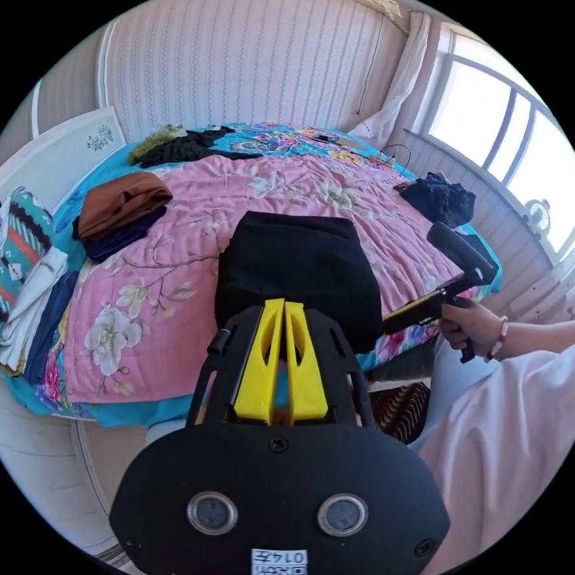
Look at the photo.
What's the range from the camera to the pink flowered quilt located at x=166, y=307?
approximately 27.9 cm
Check which of the spot at x=142, y=407 and the spot at x=225, y=217 is farther from the camera.
the spot at x=225, y=217
What's the z-distance of the spot at x=189, y=291 from the camera?
approximately 30.3 cm
how far away is the spot at x=410, y=416 from the camera in this shot
approximately 27.4 cm
Nearer to camera: the spot at x=425, y=332, or the spot at x=179, y=389?
the spot at x=179, y=389
Estimate, in the real 3D scene, the distance from the spot at x=143, y=357 to the pink flowered quilt located at x=166, y=307.
approximately 9.5 cm
The spot at x=143, y=357 — depth?
approximately 22.8 cm
